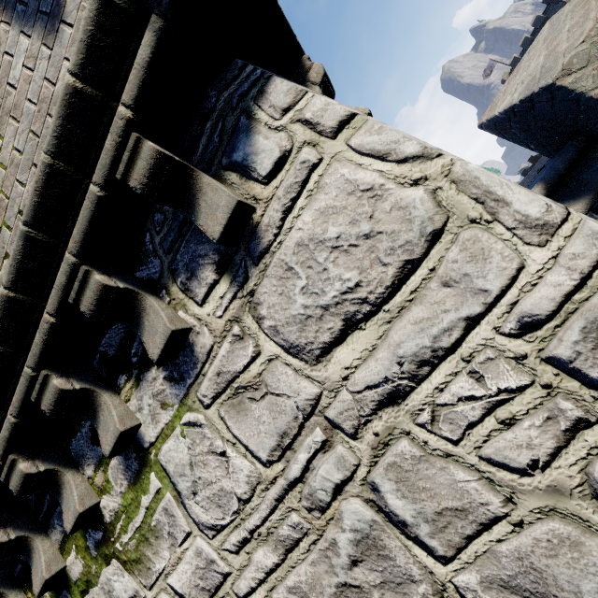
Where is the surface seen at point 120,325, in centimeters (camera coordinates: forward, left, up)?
(256, 153, -23)

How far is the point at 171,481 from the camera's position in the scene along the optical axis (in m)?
2.38

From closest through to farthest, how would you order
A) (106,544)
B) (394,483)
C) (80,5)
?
(394,483) → (80,5) → (106,544)

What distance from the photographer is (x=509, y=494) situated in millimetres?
1465

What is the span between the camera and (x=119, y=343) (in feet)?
8.43

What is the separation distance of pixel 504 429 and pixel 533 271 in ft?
2.54

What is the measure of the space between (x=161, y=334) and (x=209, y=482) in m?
1.16

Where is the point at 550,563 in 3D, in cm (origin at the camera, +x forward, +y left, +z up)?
(141, -119, -125)

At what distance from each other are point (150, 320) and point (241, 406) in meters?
0.94

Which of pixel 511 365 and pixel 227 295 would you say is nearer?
pixel 511 365

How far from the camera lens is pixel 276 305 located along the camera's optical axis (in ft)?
6.38

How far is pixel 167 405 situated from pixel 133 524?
3.93 feet

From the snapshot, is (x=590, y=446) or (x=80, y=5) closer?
(x=590, y=446)

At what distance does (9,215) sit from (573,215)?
12.0 feet

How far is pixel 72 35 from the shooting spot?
193 cm

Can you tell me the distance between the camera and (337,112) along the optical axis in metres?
1.84

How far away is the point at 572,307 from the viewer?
4.40 feet

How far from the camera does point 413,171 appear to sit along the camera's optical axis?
1.63 m

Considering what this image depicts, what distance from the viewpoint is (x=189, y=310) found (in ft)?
7.35

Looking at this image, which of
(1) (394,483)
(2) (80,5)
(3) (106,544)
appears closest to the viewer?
(1) (394,483)

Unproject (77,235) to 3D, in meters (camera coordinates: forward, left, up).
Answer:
(2.10, 1.56, 0.44)

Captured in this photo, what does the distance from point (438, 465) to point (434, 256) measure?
43.7 inches
